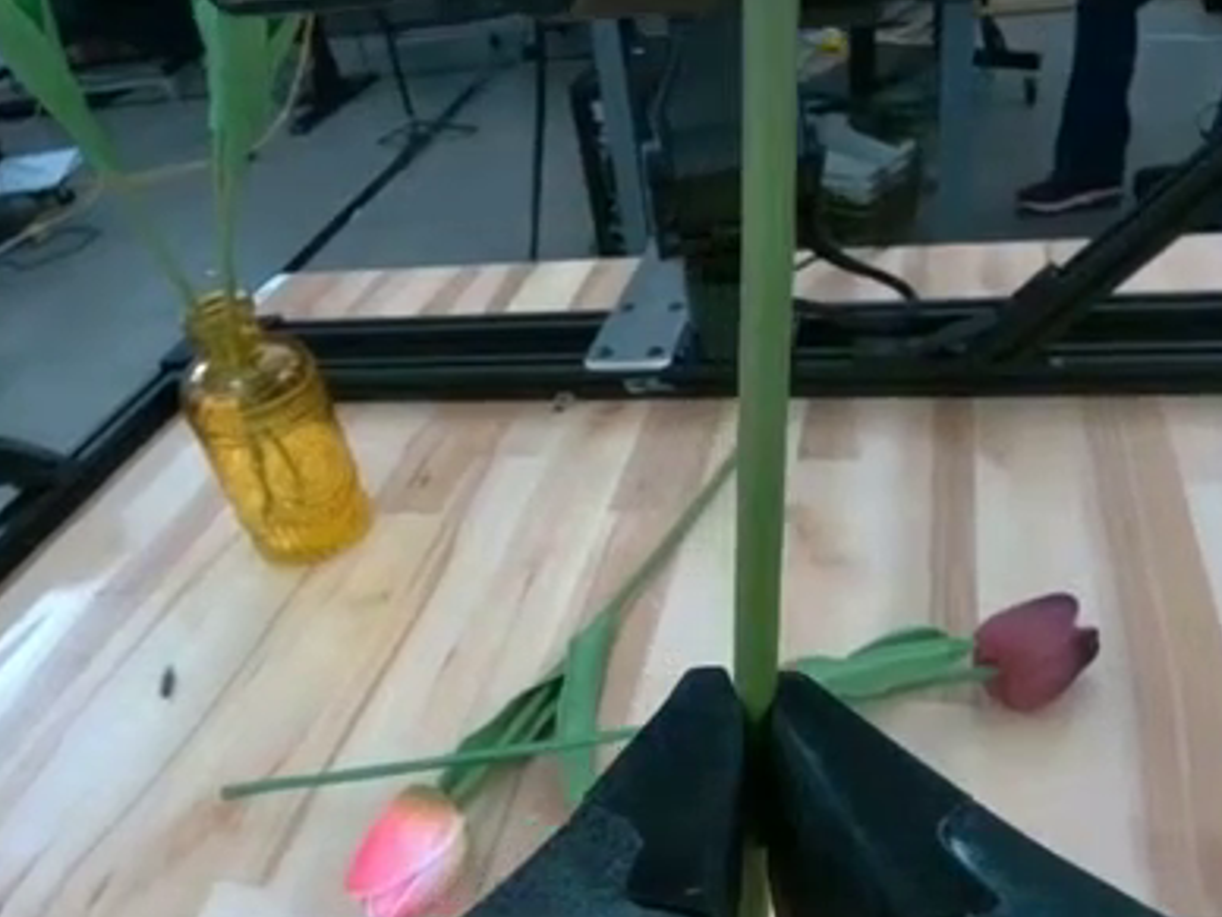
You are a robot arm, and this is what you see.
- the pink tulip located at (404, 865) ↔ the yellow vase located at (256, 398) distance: 24cm
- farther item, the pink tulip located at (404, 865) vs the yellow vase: The yellow vase
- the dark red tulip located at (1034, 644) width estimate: 4cm
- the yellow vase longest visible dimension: 13cm
